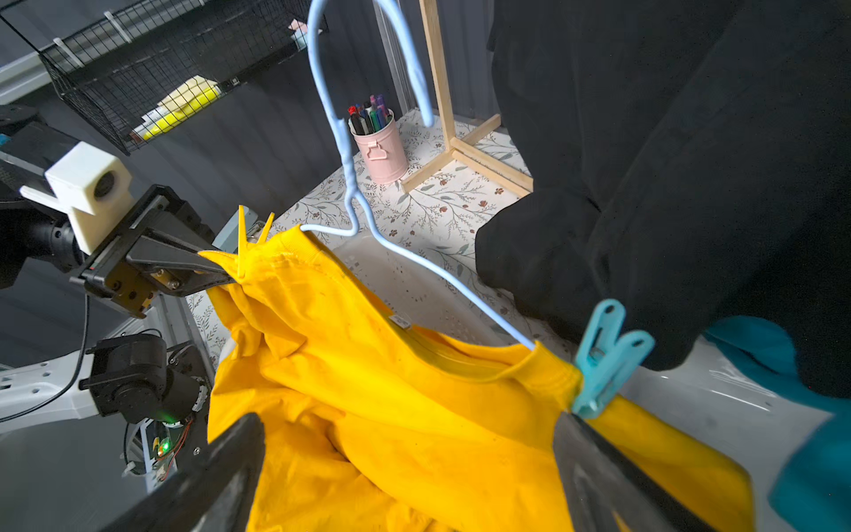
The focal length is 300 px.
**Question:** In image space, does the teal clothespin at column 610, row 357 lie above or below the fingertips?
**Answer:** above

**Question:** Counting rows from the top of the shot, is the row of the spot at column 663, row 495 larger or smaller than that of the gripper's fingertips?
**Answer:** larger

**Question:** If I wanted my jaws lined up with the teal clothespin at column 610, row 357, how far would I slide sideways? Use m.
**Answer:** right by 0.082 m

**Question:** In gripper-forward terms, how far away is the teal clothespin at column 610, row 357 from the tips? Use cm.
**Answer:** about 3.3 cm

